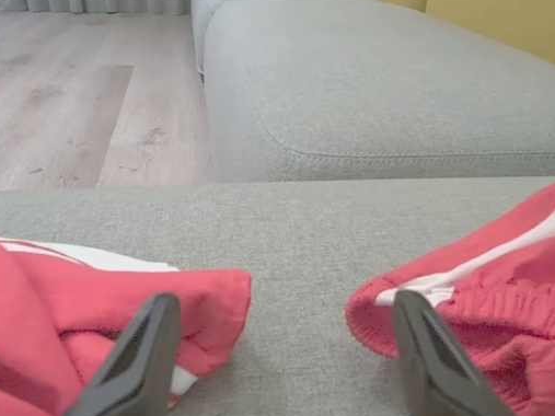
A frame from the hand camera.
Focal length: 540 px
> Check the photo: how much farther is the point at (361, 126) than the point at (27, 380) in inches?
17.1 inches
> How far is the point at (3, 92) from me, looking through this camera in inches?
72.6 inches
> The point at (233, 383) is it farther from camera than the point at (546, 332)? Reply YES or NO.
YES
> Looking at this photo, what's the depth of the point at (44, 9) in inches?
132.3 inches
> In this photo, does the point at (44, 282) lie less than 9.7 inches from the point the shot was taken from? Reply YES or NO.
YES
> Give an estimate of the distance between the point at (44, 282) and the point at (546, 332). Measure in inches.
6.1 inches
